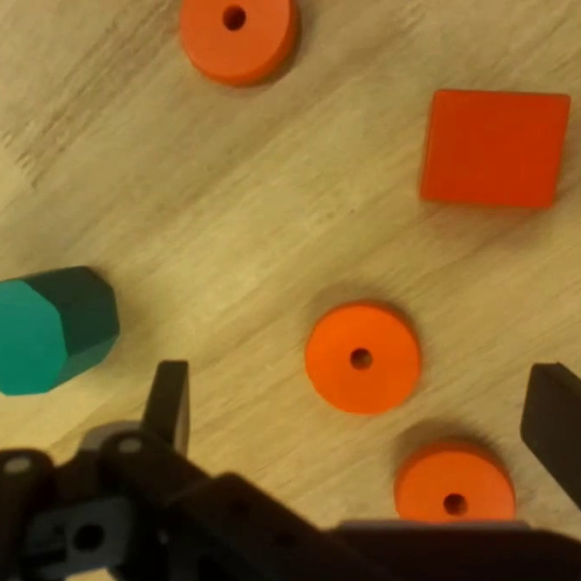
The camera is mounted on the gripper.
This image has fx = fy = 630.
To drag a cursor across this photo from the green block at [14, 339] to the red-orange cube at [494, 149], which way would you move the mouse, right or left?
A. left B. right
Answer: B
After a quarter turn clockwise, is the red-orange cube at [494, 149] above or below the green block at [14, 339]?
A. above B. below
Answer: B
